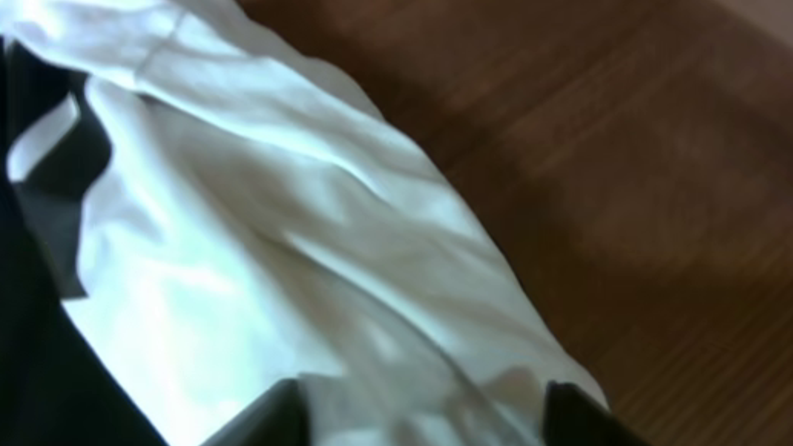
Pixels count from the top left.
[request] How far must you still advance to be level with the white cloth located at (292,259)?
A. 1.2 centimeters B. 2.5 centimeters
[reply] B
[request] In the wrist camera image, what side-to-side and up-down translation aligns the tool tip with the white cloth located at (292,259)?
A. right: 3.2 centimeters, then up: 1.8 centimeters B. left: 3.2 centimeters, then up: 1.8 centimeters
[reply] B
